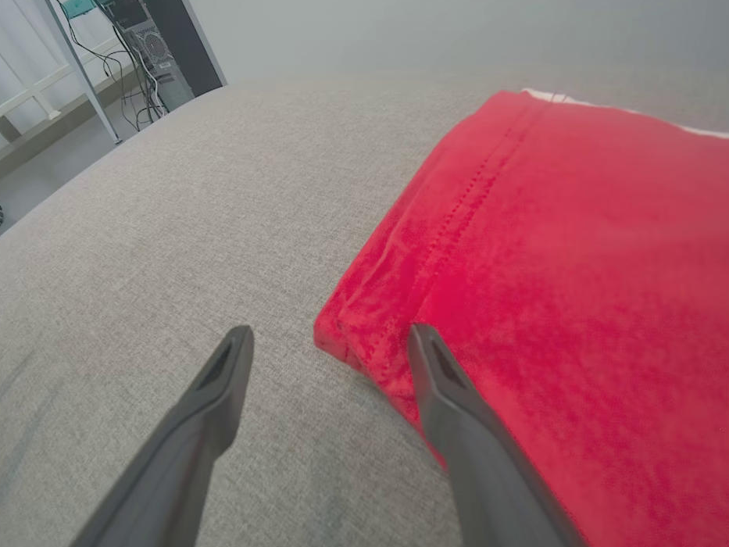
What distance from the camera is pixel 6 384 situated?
203 millimetres

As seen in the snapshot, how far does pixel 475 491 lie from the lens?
0.219ft

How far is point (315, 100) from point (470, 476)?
374 mm

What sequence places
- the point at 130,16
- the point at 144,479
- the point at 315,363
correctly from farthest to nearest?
the point at 130,16
the point at 315,363
the point at 144,479

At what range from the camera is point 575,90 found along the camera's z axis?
0.871 ft

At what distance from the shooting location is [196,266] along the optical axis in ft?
0.704

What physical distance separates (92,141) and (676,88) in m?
1.801

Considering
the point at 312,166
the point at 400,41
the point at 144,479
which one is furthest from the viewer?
the point at 400,41

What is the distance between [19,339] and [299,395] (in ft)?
0.707

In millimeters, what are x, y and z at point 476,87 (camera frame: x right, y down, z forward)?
(86, -144, 304)

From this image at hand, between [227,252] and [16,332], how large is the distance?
16.2 centimetres

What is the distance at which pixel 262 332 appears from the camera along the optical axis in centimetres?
16.9

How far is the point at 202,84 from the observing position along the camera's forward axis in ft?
3.753

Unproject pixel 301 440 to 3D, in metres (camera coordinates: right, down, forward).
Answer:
(-0.022, 0.058, 0.133)

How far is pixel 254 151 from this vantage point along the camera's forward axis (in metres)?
0.308

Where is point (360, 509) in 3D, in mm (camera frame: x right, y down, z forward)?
(-1, 71, 116)

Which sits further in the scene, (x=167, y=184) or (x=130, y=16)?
(x=130, y=16)

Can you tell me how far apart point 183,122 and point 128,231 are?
245 mm

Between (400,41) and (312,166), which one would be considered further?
(400,41)

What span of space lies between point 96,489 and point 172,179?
24.5cm

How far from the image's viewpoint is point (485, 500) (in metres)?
0.064

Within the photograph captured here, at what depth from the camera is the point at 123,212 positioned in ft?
0.968
